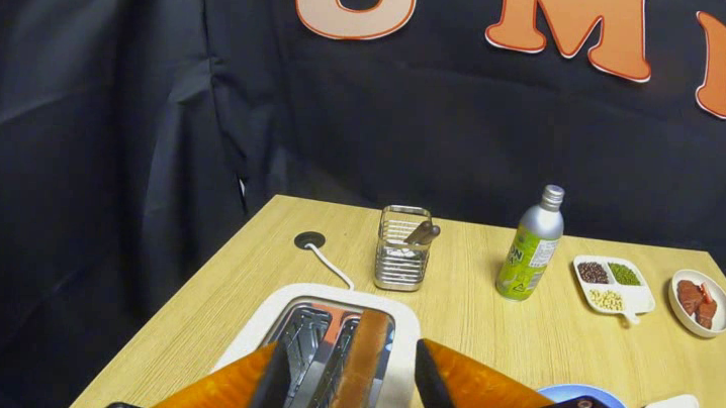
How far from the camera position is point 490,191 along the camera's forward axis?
0.702 meters

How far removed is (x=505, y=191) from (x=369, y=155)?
325 millimetres

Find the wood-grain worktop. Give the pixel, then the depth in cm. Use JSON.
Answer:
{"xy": [485, 329], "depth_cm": 39.3}

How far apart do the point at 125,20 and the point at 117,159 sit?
0.350 m

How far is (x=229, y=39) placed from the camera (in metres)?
0.676

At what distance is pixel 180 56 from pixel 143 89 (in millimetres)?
134

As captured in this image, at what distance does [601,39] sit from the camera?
1.439 ft

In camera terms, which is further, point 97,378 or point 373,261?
point 373,261

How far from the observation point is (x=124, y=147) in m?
0.570

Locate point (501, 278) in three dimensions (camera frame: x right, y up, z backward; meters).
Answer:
(0.211, -0.128, -0.462)

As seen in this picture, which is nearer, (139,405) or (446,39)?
(139,405)

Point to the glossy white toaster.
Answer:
(329,399)

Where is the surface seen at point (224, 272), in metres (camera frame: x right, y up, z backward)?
(-0.212, -0.120, -0.470)

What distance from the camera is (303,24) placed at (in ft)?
2.108

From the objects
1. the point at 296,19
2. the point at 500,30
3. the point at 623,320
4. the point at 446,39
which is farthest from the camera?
the point at 296,19

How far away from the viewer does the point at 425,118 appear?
0.675m

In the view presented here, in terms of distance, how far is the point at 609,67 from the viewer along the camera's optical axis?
0.466m

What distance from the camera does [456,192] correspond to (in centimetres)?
73.3

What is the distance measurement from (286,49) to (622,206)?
89.4 cm
